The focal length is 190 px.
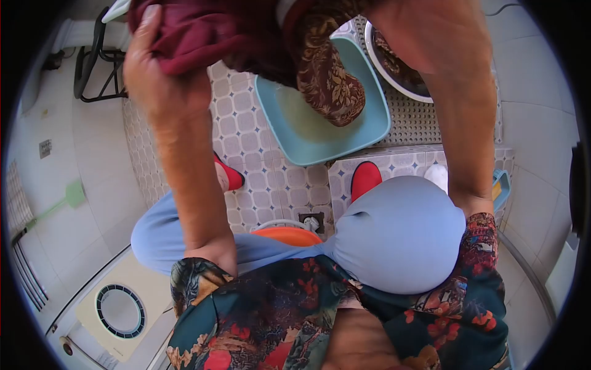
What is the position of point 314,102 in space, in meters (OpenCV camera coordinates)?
(0.024, -0.109, 0.219)

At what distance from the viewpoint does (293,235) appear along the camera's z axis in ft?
1.750

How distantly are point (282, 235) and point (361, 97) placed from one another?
433 mm

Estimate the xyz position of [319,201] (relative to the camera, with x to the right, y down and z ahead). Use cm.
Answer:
(8.9, 4.4, 68.8)

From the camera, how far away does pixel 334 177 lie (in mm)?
528

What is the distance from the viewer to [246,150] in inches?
26.22

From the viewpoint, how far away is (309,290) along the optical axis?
9.10 inches

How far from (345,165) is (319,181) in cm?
17.0

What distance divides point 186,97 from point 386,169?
19.95 inches

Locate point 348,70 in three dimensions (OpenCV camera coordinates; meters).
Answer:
(0.160, -0.360, 0.475)

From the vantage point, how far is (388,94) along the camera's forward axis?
498 mm

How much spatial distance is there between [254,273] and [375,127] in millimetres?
463

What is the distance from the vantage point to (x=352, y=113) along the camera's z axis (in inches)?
17.04

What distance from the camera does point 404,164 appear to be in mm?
473

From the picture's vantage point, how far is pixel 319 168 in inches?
25.43

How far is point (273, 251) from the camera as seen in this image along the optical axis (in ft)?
1.395
